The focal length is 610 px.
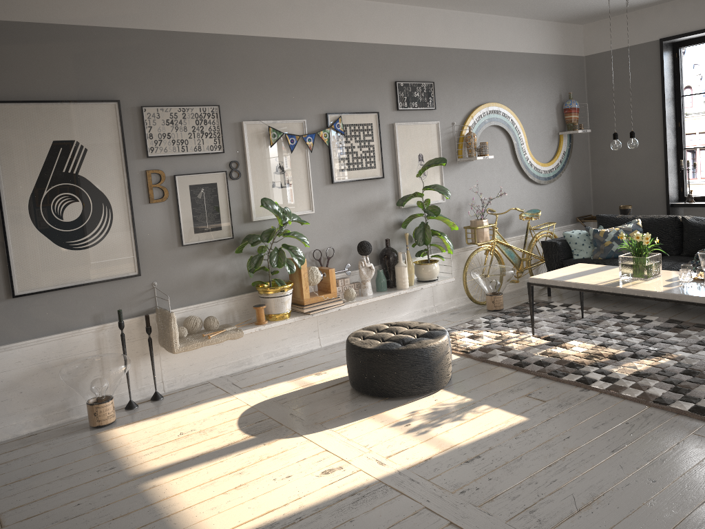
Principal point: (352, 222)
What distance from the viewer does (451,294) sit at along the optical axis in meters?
6.22

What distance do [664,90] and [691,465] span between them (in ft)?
16.6

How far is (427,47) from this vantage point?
5.96 m

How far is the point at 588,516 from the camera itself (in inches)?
99.2

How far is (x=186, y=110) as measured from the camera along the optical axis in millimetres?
4508

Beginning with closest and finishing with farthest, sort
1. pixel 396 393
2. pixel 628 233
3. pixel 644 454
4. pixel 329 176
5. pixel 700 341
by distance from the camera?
pixel 644 454 → pixel 396 393 → pixel 700 341 → pixel 329 176 → pixel 628 233

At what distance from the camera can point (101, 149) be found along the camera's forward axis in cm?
416

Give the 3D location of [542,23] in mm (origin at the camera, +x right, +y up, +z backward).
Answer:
(2189, 2297, -7006)

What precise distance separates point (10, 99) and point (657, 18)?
6418 mm

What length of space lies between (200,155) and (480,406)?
8.79ft

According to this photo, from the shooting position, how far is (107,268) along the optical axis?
420 centimetres

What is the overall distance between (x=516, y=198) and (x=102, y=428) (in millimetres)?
4760

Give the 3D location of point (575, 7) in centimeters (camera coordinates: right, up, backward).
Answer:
(238, 230, -651)

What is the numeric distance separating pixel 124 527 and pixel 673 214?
643 cm

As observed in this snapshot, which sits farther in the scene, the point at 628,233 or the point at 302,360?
the point at 628,233

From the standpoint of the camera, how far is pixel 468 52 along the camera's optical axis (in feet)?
20.6

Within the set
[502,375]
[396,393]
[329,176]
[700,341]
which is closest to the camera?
[396,393]

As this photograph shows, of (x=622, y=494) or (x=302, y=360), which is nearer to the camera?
(x=622, y=494)

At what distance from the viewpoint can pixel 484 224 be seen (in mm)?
6105

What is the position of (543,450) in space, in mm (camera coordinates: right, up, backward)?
(973, -1161, -3103)

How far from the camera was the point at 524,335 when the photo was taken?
4.98 meters

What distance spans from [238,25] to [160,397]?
2.86 metres

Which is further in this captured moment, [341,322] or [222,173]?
[341,322]
